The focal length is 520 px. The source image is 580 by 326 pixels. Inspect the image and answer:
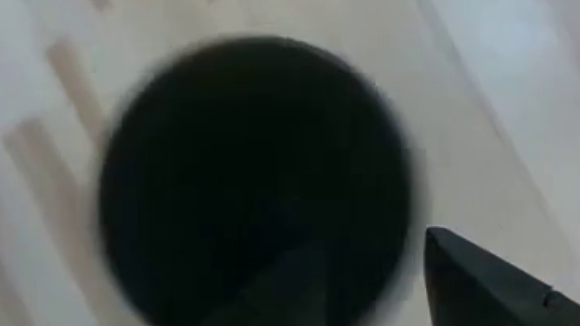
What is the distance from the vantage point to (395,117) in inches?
9.23

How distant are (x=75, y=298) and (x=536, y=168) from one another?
0.235 m

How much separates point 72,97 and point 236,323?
9.15 inches

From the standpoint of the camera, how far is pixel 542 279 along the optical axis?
8.84 inches

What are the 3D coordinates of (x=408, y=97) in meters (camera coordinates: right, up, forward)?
(0.055, 0.030, 0.233)

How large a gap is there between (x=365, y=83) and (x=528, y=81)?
2.88 inches

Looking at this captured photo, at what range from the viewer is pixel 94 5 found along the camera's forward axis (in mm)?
263

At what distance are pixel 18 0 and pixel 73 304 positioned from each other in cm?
15.9

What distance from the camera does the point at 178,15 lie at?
0.254 meters

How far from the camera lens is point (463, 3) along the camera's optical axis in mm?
227

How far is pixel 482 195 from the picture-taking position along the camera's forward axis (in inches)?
8.99

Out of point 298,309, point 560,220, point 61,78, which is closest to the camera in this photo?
point 298,309

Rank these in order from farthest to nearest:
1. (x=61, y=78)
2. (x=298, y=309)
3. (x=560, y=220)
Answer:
(x=61, y=78) > (x=560, y=220) > (x=298, y=309)

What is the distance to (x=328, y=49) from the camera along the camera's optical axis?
240 millimetres

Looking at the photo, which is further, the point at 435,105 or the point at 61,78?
the point at 61,78

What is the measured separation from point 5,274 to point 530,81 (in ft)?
0.915

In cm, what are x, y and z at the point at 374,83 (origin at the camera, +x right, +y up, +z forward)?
(3.9, 3.7, 23.5)

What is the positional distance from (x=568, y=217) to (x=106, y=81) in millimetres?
229

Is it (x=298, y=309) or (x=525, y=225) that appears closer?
(x=298, y=309)

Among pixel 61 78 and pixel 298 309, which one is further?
pixel 61 78

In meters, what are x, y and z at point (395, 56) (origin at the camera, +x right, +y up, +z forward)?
(0.049, 0.049, 0.234)

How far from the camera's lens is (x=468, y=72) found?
0.747 feet

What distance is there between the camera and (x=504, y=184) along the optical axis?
0.226 meters
